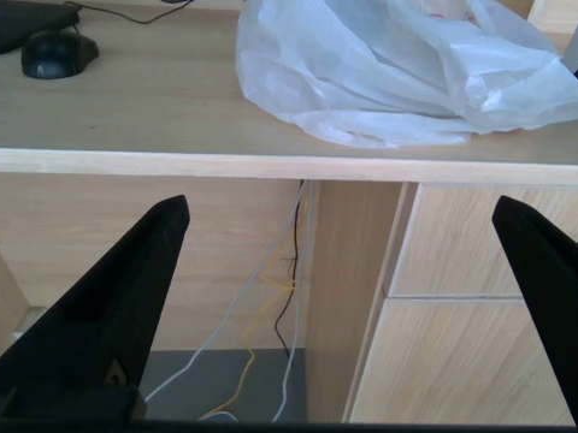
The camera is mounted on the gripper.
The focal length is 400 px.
(1) Next: point x=161, y=185 or point x=509, y=29, which is closer to the camera?
Solution: Should be point x=509, y=29.
(2) Let me know the depth of point x=33, y=79. [mm]
Solution: Looks like 377 millimetres.
(3) Of point x=294, y=153 and point x=304, y=371, which sits deeper in the scene?
Solution: Point x=304, y=371, I'd say.
(4) Okay, point x=142, y=66 versus point x=322, y=237: which one's closer to the camera?
Solution: Closer: point x=142, y=66
(5) Distance of point x=142, y=66 relative to point x=509, y=29? [mm]
Solution: Straight line: 360 millimetres.
